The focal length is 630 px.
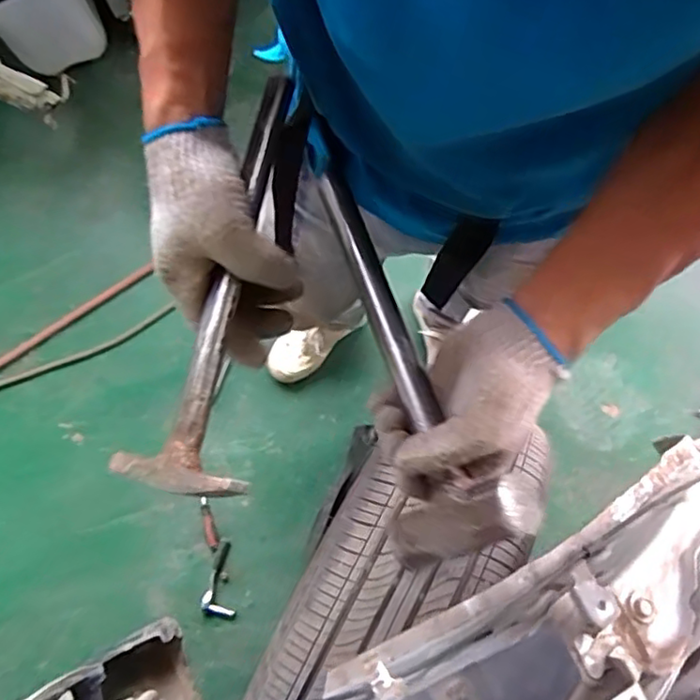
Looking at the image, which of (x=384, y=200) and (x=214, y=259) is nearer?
(x=214, y=259)

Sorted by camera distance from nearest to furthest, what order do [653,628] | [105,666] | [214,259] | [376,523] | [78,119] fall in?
[214,259]
[653,628]
[376,523]
[105,666]
[78,119]

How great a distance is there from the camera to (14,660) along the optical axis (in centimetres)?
123.8

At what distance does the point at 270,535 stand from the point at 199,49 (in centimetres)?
104.8

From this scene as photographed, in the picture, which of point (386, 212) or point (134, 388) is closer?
point (386, 212)

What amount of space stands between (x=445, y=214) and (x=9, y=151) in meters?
1.42

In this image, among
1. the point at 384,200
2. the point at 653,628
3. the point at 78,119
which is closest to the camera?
the point at 653,628

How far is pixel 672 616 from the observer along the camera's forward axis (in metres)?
0.47

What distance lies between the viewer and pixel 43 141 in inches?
59.61

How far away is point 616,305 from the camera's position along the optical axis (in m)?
0.39

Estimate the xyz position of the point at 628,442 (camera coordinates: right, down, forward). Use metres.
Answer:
(0.583, 0.194, 1.315)

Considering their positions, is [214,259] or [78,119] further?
[78,119]

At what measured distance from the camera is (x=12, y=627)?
1.25m

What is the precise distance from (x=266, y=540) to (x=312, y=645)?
0.63m

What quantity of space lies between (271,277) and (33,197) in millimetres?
1329

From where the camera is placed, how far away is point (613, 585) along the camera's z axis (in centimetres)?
47.3

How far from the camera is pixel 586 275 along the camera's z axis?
389 millimetres

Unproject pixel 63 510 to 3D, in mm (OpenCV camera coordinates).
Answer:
(-600, 337, 1312)

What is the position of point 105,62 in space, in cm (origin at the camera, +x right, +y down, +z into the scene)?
(-58.2, -68.5, 149.3)

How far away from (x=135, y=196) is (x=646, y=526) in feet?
4.42

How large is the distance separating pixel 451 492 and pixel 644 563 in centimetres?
19.9

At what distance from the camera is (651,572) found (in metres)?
0.49

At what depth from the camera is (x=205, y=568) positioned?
51.06 inches
